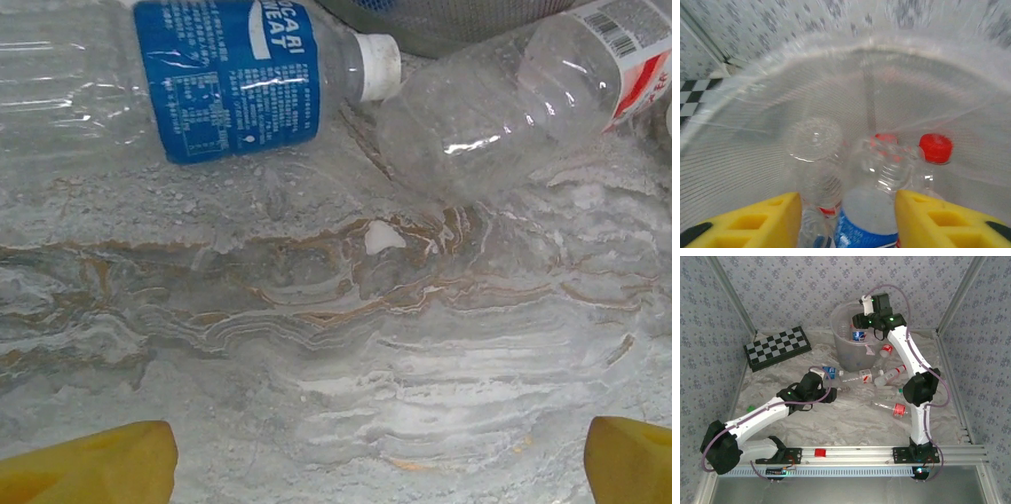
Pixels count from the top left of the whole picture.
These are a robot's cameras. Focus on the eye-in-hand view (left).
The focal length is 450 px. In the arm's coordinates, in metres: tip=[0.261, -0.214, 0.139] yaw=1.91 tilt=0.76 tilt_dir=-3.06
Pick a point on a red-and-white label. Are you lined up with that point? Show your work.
Red-and-white label: at (643, 55)
Spot straight below the gripper: (317, 423)
Offset right in the picture ≈ 0.147 m
Offset up in the picture ≈ 0.174 m
Picture right, in the arm's axes = (cos(yaw), sin(yaw)) = (cos(1.91), sin(1.91)) = (-0.333, 0.943)
Picture up, in the arm's axes = (-sin(yaw), cos(yaw)) = (-0.943, -0.333)
Move = offset right × picture right + offset up × picture up = 0.147 × (-0.333, 0.943) + 0.174 × (-0.943, -0.333) = (-0.213, 0.081) m
Target = tip + move = (0.261, -0.214) + (-0.213, 0.081) = (0.048, -0.133) m
Length of the move = √((-0.213)² + 0.081²) = 0.228 m
Lined up (within 0.02 m)? 0.228 ≥ 0.02, so no
